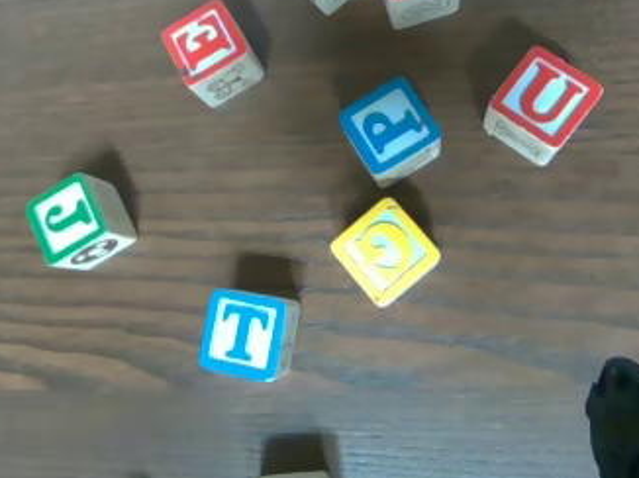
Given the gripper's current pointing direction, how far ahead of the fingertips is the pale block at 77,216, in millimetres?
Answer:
157 mm
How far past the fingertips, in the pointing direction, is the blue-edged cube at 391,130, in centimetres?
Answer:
15.3 cm
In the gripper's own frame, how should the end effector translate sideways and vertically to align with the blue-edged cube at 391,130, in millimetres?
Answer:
42 mm to the right, then 20 mm down
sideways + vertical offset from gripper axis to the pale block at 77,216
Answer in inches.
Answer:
3.3 in to the left, then 2.4 in down
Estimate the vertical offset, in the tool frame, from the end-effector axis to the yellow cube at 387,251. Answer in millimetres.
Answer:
57 mm down
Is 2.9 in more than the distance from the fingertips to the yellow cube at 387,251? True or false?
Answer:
false
